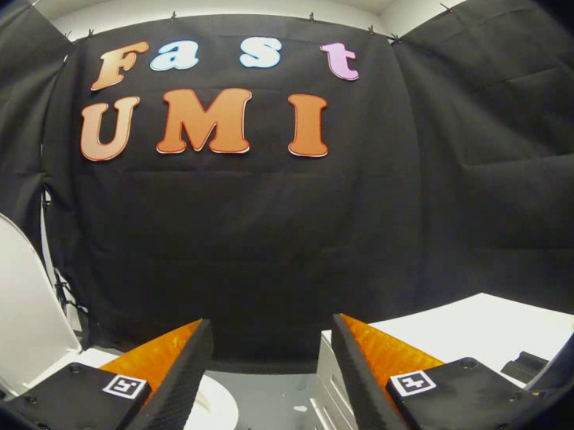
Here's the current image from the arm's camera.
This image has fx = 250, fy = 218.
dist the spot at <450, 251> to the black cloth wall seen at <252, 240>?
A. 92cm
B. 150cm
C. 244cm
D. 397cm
A. 92cm
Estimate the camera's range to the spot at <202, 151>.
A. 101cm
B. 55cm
A. 101cm
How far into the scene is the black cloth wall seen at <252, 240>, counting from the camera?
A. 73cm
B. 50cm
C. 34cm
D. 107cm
D. 107cm
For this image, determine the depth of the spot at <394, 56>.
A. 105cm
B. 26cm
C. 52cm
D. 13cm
A. 105cm
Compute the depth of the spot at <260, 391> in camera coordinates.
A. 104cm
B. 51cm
A. 104cm
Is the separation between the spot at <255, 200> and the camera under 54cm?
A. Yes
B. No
B. No
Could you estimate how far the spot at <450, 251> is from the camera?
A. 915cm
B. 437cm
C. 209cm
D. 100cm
D. 100cm
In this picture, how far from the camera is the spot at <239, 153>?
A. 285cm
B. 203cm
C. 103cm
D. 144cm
C. 103cm
